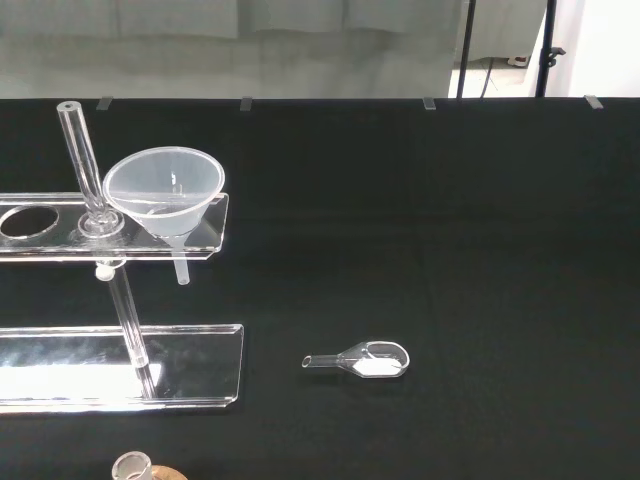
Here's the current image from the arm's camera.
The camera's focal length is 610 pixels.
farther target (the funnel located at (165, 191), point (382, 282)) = point (382, 282)
